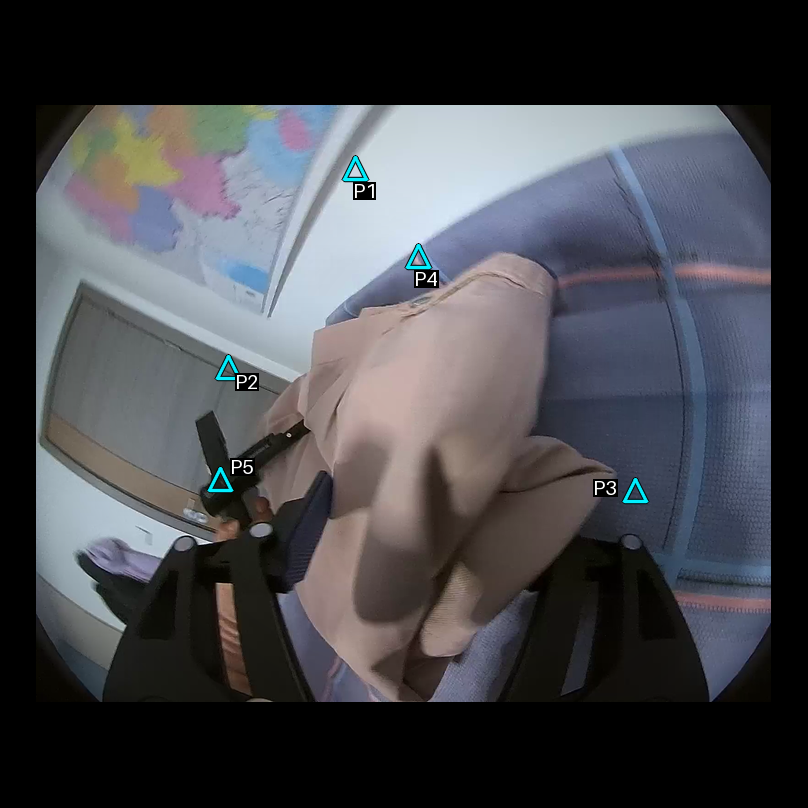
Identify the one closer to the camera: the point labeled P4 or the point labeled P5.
point labeled P4
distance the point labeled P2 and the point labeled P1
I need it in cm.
129.2
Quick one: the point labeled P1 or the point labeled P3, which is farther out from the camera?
point labeled P1
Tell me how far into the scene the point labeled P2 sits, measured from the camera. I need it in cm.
115.2
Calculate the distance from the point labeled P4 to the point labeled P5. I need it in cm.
30.1
